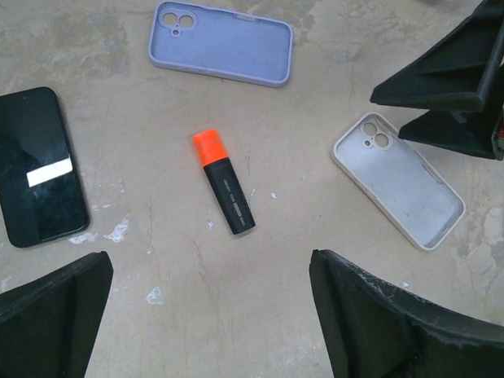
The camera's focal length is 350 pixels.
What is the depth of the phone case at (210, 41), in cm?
38.0
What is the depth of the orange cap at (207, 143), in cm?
35.0
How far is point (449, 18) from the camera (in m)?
0.432
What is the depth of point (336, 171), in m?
0.372
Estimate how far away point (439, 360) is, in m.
0.062
